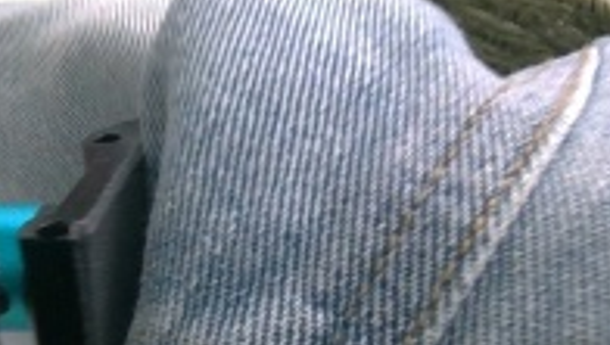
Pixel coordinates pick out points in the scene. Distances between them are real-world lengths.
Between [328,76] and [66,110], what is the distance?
0.084 metres

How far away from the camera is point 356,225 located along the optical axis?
0.247ft

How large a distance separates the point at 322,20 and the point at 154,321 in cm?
4.2

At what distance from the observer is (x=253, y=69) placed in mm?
82

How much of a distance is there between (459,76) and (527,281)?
0.027 m

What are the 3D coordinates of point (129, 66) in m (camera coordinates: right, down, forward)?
(-0.035, -0.021, 0.134)

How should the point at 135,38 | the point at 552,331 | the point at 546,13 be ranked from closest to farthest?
the point at 552,331 → the point at 135,38 → the point at 546,13

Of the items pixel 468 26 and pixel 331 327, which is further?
pixel 468 26

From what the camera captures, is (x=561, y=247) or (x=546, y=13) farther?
(x=546, y=13)

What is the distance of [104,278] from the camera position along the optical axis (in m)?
0.080

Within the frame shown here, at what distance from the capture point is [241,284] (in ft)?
0.242

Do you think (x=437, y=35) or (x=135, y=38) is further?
(x=135, y=38)

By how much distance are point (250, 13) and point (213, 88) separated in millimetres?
12

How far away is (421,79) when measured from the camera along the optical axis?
0.083 m

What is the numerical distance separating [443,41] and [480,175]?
2.1 centimetres

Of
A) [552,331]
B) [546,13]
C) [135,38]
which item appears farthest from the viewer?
[546,13]

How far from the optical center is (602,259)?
0.072 meters

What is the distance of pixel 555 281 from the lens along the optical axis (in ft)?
0.234

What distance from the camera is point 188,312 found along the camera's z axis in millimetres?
74

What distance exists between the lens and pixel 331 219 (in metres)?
0.076

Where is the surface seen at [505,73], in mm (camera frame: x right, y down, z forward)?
(67, -33, 226)

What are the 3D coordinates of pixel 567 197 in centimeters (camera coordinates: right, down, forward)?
(2.9, 0.3, 7.4)

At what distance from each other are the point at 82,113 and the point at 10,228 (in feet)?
0.210
